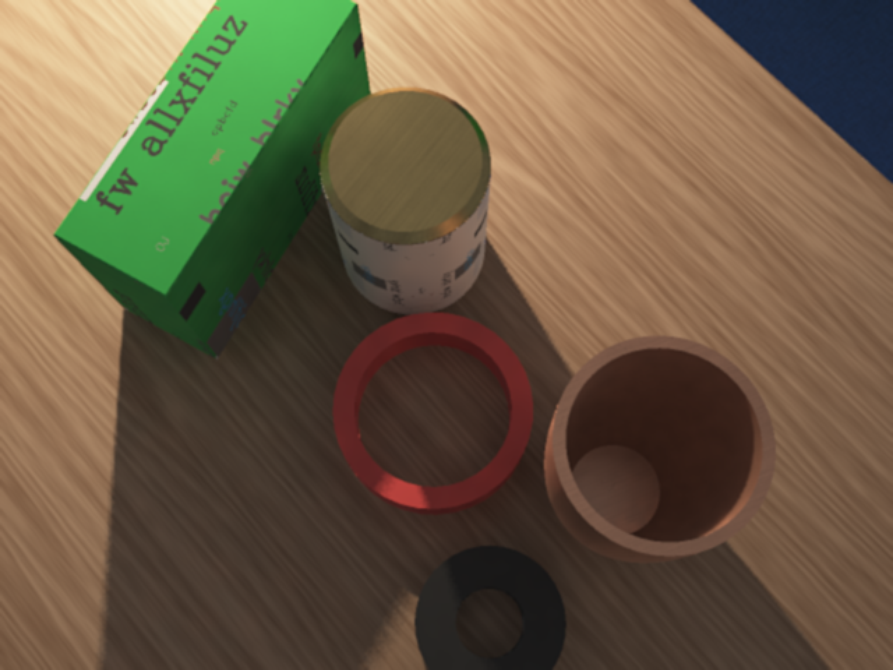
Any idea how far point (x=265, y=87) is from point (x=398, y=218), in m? Approx. 0.088 m.
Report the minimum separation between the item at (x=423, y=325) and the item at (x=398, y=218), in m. Approx. 0.005 m.
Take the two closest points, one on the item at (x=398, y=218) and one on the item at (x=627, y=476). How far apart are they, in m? Approx. 0.082 m.
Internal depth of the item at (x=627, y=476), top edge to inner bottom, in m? Approx. 0.128 m.
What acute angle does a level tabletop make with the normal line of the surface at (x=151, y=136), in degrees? Approx. 90 degrees.
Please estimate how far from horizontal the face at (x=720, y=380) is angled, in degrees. Approx. 89 degrees.
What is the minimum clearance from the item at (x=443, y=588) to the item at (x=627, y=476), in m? Approx. 0.022 m.
